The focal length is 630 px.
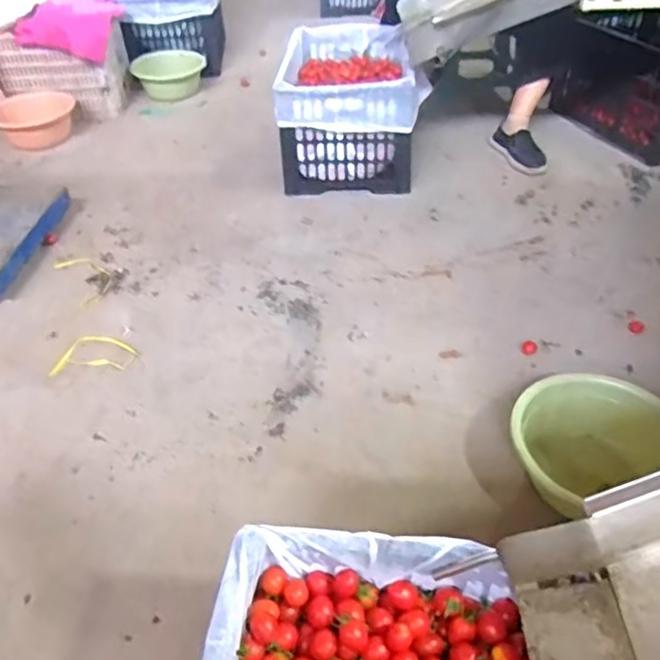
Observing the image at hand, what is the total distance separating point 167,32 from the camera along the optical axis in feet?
7.501

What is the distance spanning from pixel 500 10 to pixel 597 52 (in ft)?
1.915

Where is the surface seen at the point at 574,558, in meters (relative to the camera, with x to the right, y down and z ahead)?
(0.209, 0.196, 0.539)

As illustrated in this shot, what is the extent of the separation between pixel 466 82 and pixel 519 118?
0.481m

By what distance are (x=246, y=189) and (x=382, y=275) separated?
0.519 m

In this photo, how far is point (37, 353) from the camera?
1.249m

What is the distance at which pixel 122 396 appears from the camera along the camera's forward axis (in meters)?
1.165

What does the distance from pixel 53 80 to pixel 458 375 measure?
1.603 m

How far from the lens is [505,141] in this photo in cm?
175.8

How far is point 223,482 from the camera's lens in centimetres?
101.0

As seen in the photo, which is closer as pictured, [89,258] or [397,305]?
[397,305]

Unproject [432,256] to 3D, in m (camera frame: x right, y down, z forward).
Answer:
(0.235, -0.170, 1.453)

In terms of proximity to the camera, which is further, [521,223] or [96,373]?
[521,223]

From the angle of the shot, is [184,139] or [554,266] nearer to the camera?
[554,266]

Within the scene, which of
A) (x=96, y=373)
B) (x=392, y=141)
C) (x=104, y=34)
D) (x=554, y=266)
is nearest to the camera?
(x=96, y=373)

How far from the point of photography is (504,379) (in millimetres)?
1164

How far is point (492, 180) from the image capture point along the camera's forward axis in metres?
1.699

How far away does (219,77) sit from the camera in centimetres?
238.8

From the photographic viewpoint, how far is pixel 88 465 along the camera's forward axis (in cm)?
106.3

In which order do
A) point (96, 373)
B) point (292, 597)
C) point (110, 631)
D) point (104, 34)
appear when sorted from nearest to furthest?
point (292, 597) < point (110, 631) < point (96, 373) < point (104, 34)

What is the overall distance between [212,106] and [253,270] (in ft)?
3.488

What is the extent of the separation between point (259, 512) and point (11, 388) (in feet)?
1.857

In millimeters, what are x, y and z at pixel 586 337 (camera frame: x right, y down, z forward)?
(499, 15, 1227)
